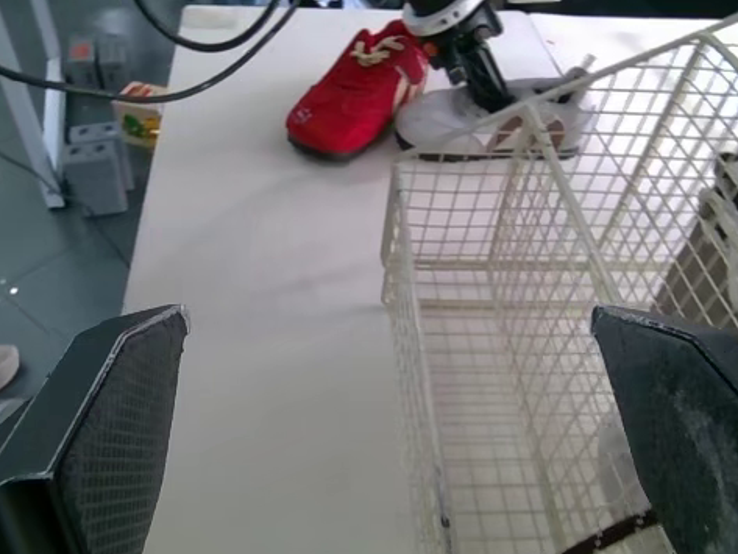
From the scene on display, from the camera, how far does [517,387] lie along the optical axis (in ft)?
1.189

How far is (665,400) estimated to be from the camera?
0.268ft

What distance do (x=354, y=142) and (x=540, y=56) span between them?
0.268 m

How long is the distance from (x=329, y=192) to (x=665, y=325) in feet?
1.312

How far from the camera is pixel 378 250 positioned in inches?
16.96

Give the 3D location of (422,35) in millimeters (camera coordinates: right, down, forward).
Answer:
(38, -180, 460)

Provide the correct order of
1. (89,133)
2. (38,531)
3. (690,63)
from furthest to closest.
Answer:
(89,133)
(690,63)
(38,531)

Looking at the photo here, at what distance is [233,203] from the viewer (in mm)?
454

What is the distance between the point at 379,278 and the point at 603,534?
0.273 metres

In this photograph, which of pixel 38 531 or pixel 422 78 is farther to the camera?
pixel 422 78

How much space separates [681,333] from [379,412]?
274 millimetres

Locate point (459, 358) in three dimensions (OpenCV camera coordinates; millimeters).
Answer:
(54, 49, 374)

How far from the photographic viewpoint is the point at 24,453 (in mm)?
58

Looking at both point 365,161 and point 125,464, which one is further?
point 365,161

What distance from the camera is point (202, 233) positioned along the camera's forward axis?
43.0 cm

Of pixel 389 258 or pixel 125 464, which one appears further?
pixel 389 258

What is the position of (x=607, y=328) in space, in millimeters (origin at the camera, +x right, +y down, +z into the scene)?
(39, 8, 100)

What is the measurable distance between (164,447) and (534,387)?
306mm

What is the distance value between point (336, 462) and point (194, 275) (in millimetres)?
163

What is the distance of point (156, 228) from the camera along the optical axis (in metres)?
0.431

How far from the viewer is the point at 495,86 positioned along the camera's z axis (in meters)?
0.475

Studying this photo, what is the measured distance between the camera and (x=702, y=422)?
0.073 metres

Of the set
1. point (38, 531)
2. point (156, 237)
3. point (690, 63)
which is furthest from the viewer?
point (156, 237)
